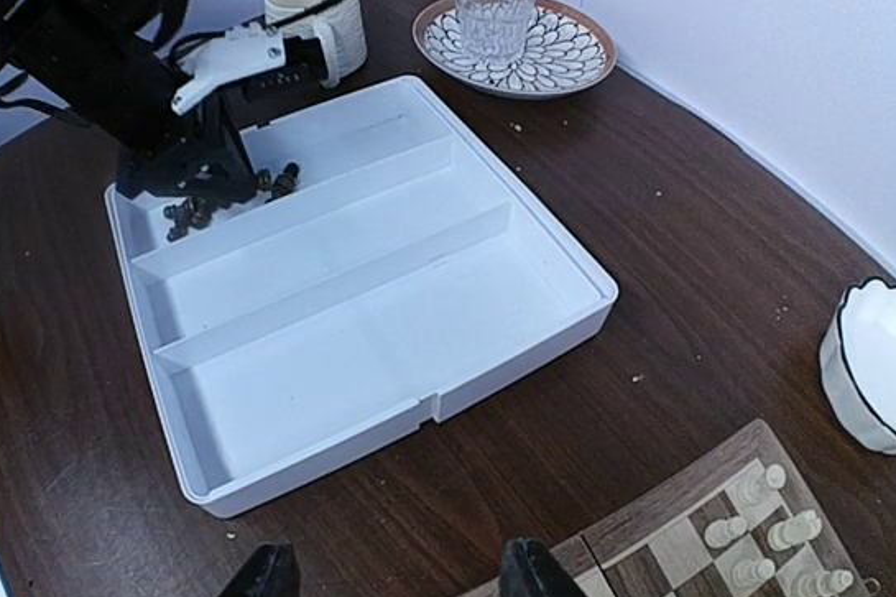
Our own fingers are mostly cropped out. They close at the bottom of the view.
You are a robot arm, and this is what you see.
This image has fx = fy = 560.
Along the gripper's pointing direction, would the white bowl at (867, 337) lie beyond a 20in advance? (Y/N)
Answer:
N.
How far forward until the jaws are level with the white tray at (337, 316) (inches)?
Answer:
The white tray is 10.4in ahead.
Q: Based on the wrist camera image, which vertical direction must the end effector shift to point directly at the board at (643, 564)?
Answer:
Direction: down.
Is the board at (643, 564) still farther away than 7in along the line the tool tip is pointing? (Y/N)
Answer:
N.
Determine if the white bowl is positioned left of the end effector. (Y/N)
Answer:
N.
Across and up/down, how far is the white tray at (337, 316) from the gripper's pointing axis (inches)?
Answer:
It's 1.5in left and 3.5in down.
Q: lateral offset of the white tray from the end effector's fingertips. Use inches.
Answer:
1.5in left.
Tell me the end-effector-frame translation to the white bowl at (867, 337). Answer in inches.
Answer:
Go 14.6in right, 3.6in down and 8.5in forward.
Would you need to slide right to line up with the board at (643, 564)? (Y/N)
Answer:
Y.
